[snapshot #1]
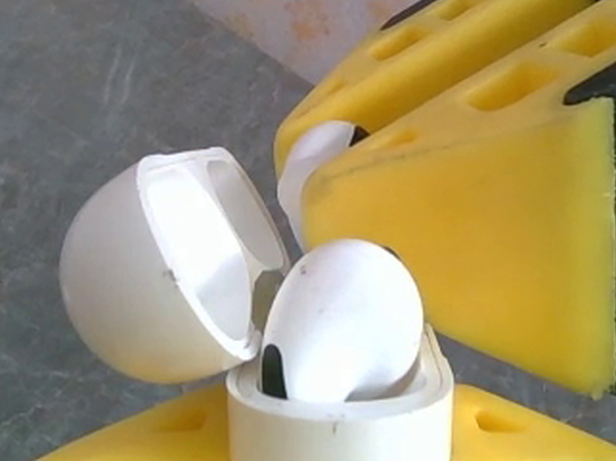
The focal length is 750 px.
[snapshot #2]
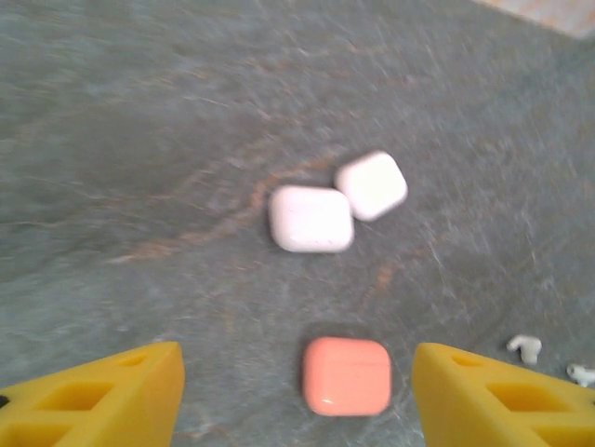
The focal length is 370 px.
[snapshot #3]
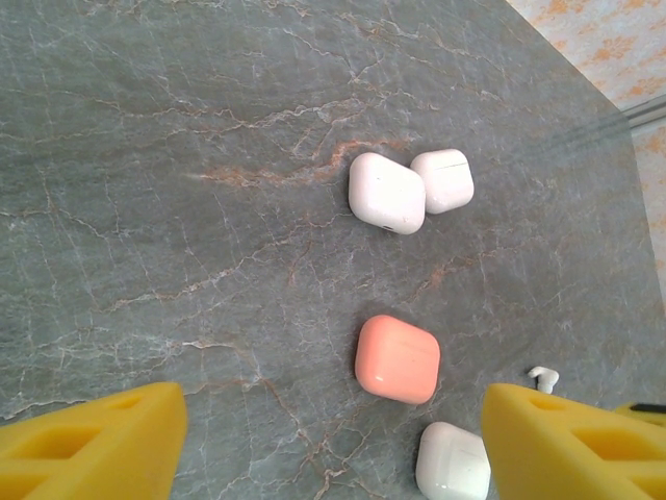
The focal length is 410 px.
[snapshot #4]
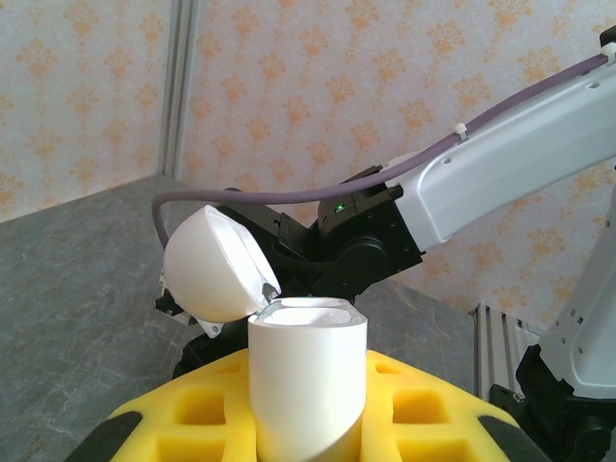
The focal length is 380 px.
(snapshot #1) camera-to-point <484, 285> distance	8.7 cm
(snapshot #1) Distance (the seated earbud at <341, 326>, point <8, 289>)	38.0 cm
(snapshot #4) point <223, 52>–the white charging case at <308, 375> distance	79.4 cm
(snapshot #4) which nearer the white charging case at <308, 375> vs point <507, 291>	The white charging case at <308, 375>
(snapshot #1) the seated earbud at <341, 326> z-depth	6.8 cm
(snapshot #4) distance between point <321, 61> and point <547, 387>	58.9 cm
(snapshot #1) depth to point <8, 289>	41.1 cm
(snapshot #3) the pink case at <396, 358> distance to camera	23.0 cm
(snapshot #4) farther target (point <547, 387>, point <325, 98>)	Point <325, 98>
